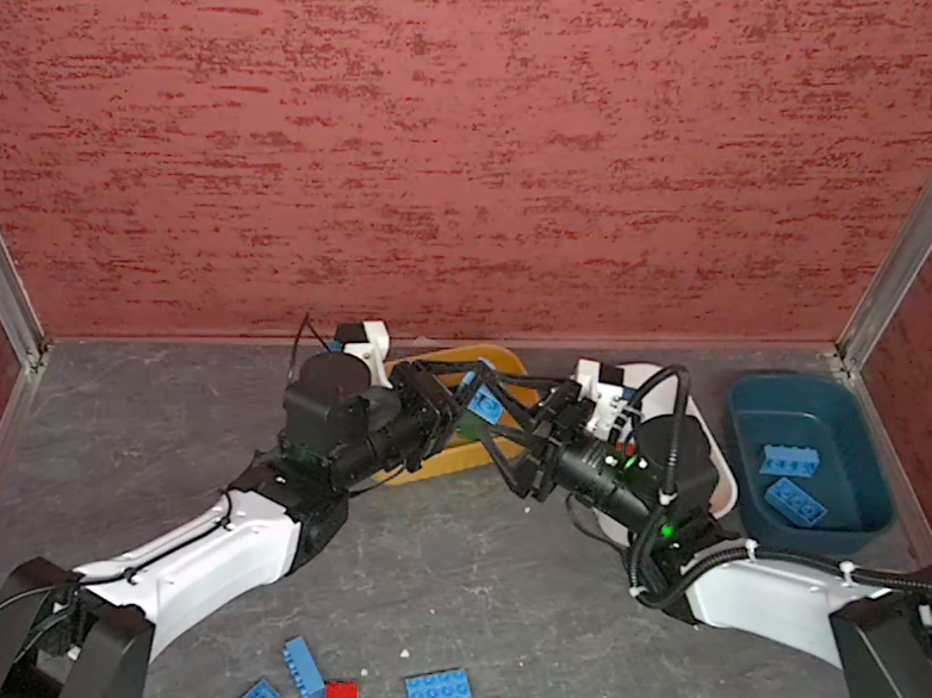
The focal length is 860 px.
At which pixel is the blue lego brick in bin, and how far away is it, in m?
(784, 459), 1.085 m
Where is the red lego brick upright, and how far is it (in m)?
(345, 697), 0.907 m
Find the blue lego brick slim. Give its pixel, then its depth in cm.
(304, 665), 90.9 cm
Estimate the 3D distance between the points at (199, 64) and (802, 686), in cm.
93.6
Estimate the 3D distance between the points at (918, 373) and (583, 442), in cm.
62.4
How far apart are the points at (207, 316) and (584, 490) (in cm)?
67.4
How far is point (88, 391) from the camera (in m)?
1.193
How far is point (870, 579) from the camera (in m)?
0.554
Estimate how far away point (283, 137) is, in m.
1.013
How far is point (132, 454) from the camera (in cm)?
111.8
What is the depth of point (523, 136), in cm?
100.2
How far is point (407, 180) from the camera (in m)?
1.051
